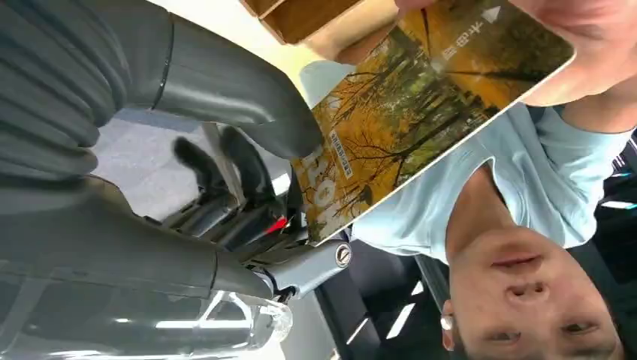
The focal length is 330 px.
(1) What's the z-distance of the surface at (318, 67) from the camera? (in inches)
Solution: About 22.2 in from the camera.
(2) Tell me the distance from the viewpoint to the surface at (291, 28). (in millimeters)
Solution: The depth is 262 mm.
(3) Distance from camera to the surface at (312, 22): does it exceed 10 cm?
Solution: Yes.
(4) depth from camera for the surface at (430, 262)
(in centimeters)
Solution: Roughly 308.4 cm.
